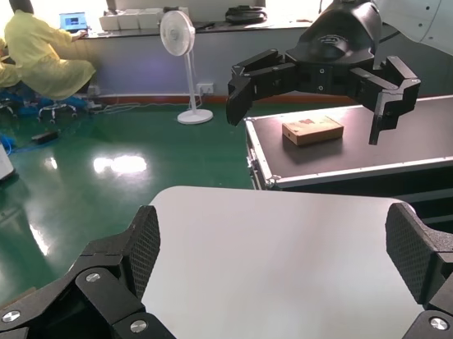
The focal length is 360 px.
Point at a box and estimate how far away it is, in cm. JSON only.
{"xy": [305, 131], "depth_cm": 168.4}
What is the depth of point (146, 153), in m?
2.809
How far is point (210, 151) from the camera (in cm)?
286.8
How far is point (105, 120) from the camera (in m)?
3.398
